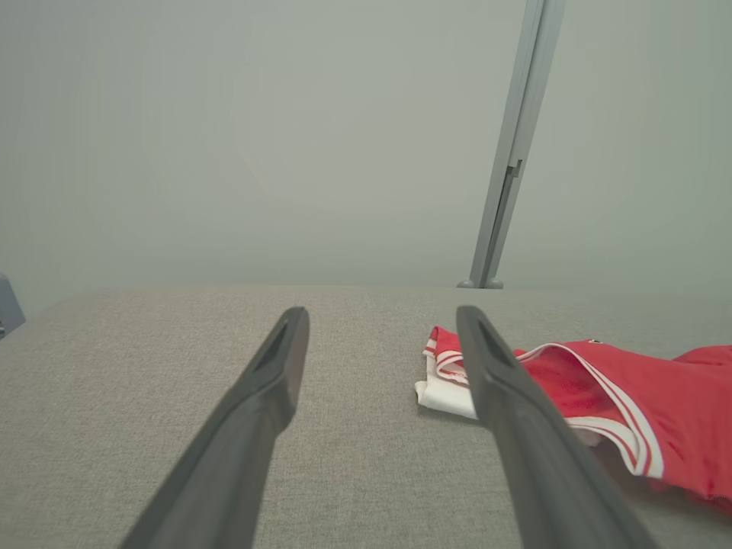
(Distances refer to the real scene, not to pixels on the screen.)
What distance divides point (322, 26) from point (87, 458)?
64.4 cm

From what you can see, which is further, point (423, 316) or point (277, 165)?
point (277, 165)

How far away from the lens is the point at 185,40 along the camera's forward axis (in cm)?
60.7

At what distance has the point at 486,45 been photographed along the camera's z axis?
63.2cm

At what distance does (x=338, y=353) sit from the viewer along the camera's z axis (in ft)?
1.155

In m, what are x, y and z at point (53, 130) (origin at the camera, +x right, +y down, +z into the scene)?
(-0.524, -0.242, 0.648)

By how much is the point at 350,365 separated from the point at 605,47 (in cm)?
72.8

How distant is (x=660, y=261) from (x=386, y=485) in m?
0.943

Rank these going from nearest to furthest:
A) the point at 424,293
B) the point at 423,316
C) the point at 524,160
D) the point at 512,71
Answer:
the point at 423,316
the point at 424,293
the point at 512,71
the point at 524,160

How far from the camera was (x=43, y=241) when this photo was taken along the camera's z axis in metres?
0.730

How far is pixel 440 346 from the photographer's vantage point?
1.059ft

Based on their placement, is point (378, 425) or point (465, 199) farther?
point (465, 199)

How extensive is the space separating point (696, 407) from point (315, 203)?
639 millimetres

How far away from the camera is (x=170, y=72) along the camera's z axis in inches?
24.61

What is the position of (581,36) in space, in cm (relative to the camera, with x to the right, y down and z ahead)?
(37.8, -42.0, 63.4)

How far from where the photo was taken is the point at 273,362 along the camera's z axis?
0.084 m

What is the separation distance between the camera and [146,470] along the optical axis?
9.40 inches

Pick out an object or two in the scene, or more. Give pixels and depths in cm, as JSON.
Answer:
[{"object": "garment", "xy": [664, 415], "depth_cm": 23.5}]
